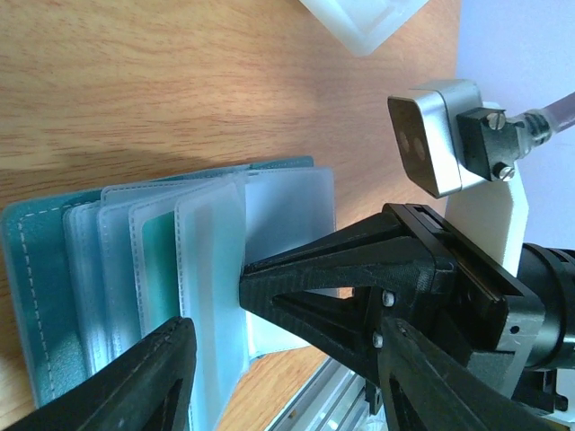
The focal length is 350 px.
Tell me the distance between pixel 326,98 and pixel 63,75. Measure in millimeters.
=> 155 mm
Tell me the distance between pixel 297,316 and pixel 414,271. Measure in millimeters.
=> 54 mm
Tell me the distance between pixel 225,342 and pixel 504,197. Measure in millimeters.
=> 122 mm
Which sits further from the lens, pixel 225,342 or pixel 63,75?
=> pixel 225,342
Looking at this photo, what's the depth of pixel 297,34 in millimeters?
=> 186 mm
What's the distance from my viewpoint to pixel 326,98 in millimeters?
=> 220 mm
